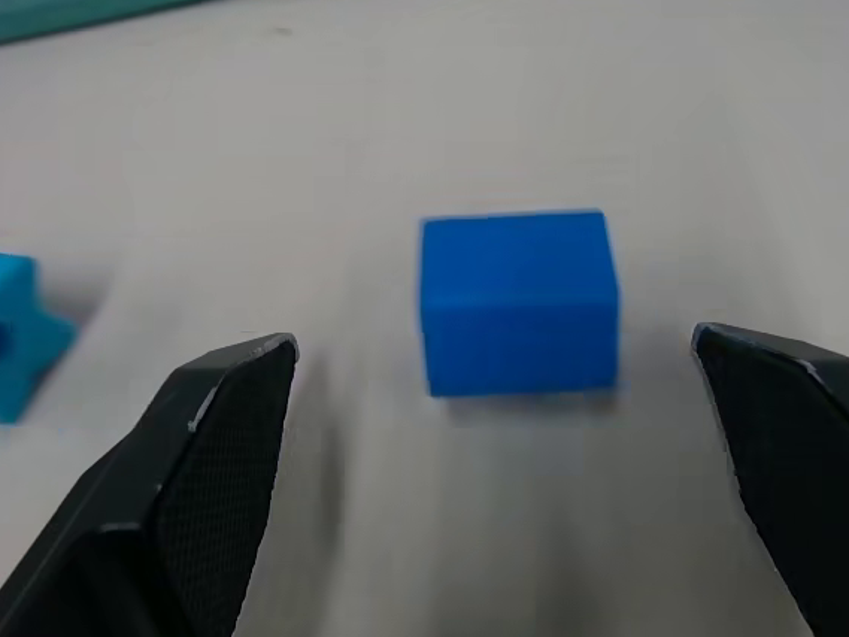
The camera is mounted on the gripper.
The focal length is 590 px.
The dark blue block at (x=517, y=322) has a width of 2.9 cm.
In this image, the depth of the dark blue block at (x=517, y=322) is roughly 8.8 cm.
